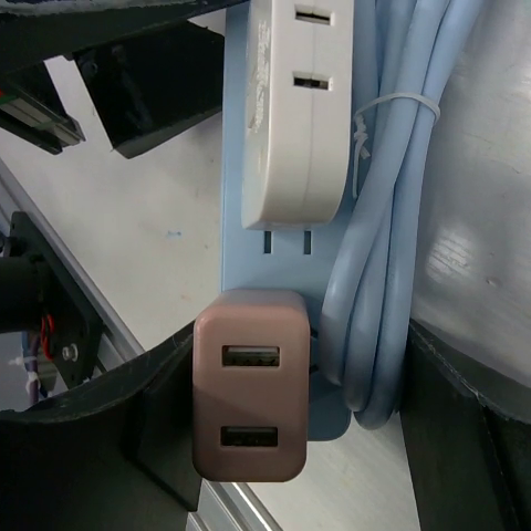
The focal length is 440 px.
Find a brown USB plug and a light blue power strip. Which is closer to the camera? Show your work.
Brown USB plug: pixel (251, 336), depth ≈ 9.4 cm
Light blue power strip: pixel (285, 268), depth ≈ 12.5 cm
Depths: 9.4 < 12.5
Closer: brown USB plug
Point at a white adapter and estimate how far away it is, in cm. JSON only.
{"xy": [300, 41], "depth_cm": 9.3}
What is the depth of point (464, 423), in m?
0.08
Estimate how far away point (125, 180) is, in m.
0.29
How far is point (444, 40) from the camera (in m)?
0.12
